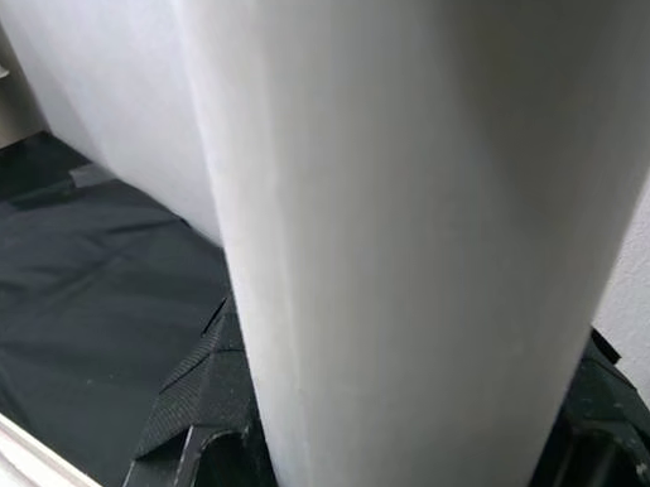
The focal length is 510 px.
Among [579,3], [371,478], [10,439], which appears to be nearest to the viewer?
[579,3]

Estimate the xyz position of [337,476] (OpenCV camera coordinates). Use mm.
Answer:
(1, 26, 58)

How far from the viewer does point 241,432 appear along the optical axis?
0.200ft

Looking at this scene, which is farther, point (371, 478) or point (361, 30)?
point (371, 478)

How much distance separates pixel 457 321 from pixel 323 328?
0.013 metres

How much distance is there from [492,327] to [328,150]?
0.025 metres

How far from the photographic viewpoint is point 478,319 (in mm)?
50

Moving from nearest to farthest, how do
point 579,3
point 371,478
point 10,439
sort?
point 579,3 → point 371,478 → point 10,439

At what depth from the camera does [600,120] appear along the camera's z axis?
0.042m

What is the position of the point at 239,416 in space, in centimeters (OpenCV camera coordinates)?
(-1.0, 2.1, 6.2)

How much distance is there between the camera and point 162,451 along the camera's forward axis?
0.061 meters

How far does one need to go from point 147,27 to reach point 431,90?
0.465 metres

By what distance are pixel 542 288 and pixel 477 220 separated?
0.037ft

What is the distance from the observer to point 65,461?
0.295m

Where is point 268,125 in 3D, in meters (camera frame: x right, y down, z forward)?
(-0.005, -0.010, 0.043)

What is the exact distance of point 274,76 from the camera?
0.133 feet

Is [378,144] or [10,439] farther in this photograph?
[10,439]

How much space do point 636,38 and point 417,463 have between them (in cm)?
4.6

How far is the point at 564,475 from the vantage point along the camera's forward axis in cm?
6.3

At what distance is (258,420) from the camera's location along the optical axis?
0.063 meters

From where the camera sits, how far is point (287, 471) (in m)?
0.062

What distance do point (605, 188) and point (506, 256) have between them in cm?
1.1
